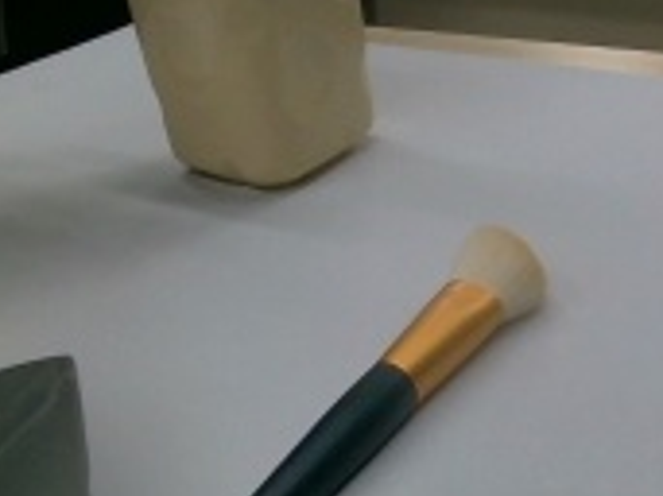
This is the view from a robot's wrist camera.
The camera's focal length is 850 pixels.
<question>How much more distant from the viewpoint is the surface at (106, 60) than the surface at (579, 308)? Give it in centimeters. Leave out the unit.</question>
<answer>36.8</answer>
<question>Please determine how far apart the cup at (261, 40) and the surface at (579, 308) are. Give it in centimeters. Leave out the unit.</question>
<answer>17.3</answer>
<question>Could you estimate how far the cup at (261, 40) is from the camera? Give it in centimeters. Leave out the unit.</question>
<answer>35.8</answer>
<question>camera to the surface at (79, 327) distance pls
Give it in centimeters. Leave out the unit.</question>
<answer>31.6</answer>
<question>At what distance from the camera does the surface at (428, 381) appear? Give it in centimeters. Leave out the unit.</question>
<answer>24.1</answer>
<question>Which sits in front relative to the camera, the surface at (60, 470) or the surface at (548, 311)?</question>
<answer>surface at (60, 470)</answer>
